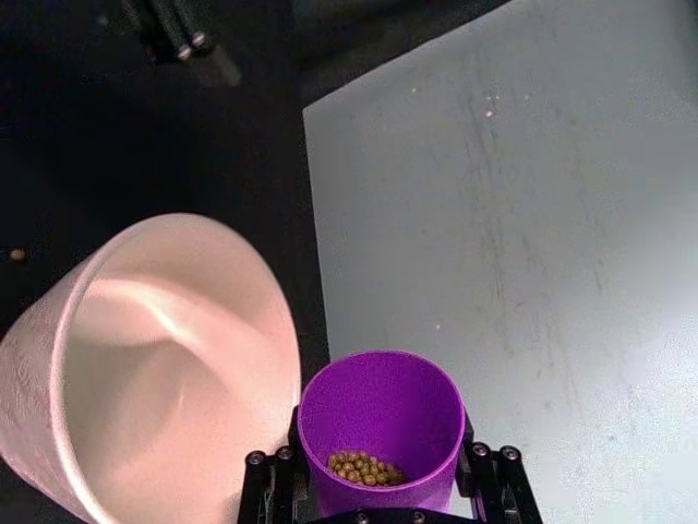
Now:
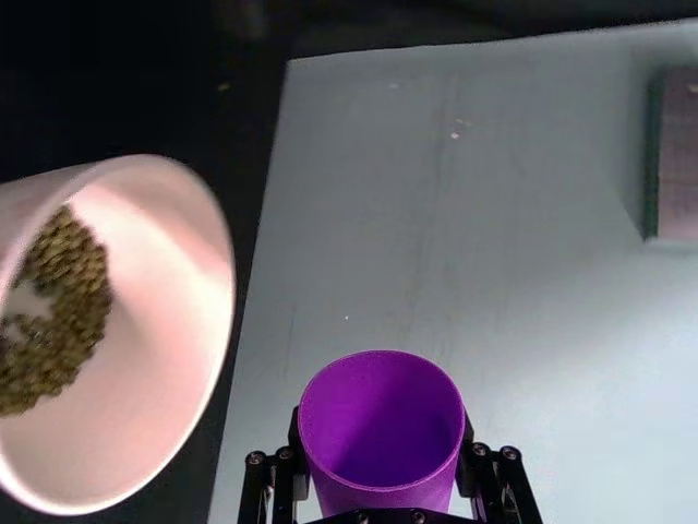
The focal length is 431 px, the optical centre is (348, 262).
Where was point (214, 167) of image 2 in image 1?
[258, 219]
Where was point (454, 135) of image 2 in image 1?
[488, 114]
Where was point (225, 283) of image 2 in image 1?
[282, 314]
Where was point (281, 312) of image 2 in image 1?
[375, 339]
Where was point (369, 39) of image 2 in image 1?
[373, 58]
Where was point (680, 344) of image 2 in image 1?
out of view
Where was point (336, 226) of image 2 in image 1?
[401, 240]
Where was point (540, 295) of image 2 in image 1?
[638, 240]
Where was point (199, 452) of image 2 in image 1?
hidden
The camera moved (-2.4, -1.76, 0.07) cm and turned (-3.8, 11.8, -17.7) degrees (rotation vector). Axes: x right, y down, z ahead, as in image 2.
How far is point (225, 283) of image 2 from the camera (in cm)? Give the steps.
Match in image 1: (282, 314)
Lens distortion: small
Without the rotation = (282, 314) rotated by (3.8, -11.8, 17.7) degrees = (179, 250)
Disparity in x = 179 - 225 = -46 px
Pixels from centre = 179 - 348 = -169 px
Depth = (focal length · move right - pixels from centre · move ahead) / disparity = (431 · (-2.4) - (-169) · 0.07) / (-46) = (-1034.4 - (-11.83)) / (-46) = -1022.57 / (-46) = 22.2 cm
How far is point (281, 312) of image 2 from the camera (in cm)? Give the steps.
Match in image 1: (375, 339)
Lens distortion: small
Without the rotation = (375, 339) rotated by (3.8, -11.8, 17.7) degrees = (267, 302)
Disparity in x = 267 - 281 = -14 px
Pixels from centre = 267 - 348 = -81 px
Depth = (focal length · move right - pixels from centre · move ahead) / disparity = (431 · (-2.4) - (-81) · 0.07) / (-14) = (-1034.4 - (-5.67)) / (-14) = -1028.73 / (-14) = 73.5 cm
